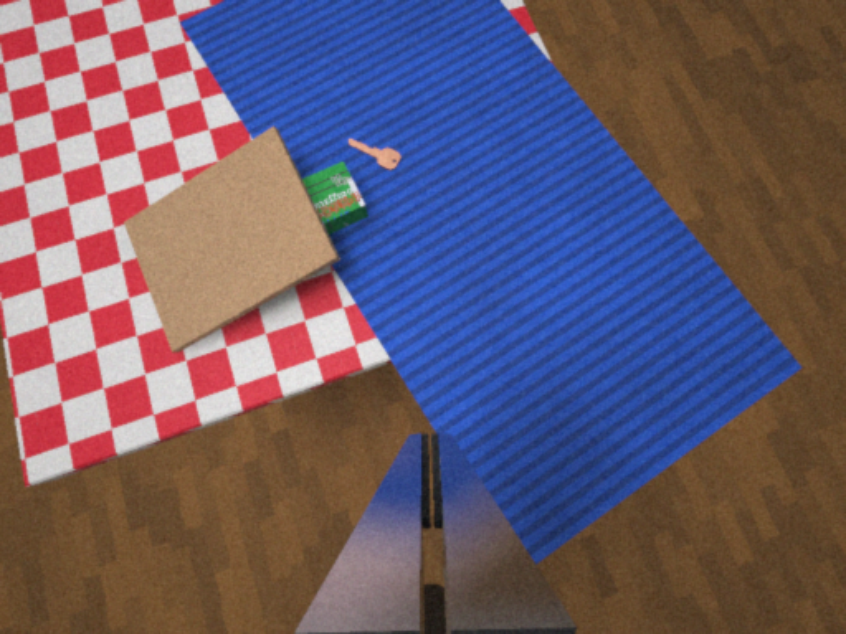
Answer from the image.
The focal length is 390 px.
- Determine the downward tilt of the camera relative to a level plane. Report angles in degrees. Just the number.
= 79
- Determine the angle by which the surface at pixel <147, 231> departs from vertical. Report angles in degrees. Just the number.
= 77
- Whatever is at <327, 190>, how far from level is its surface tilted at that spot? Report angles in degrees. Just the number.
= 0
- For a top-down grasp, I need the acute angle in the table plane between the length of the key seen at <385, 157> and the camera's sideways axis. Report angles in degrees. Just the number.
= 28
